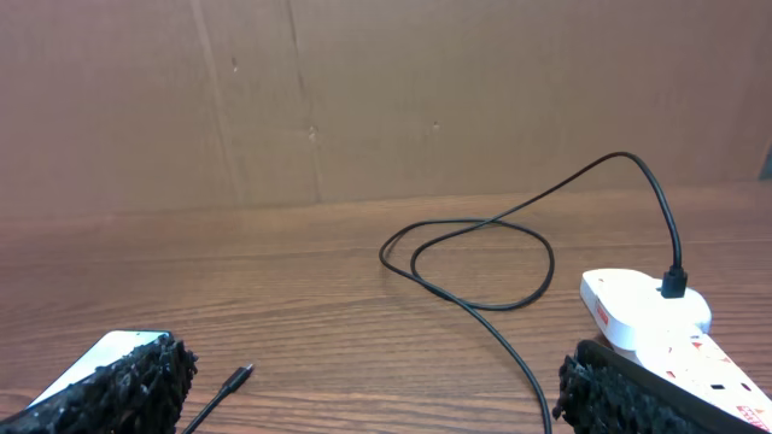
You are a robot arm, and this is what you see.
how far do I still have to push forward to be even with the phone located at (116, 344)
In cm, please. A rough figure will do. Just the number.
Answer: 20
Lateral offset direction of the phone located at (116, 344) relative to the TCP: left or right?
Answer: left
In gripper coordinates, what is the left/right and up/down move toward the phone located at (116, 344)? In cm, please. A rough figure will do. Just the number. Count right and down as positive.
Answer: [-25, 19]
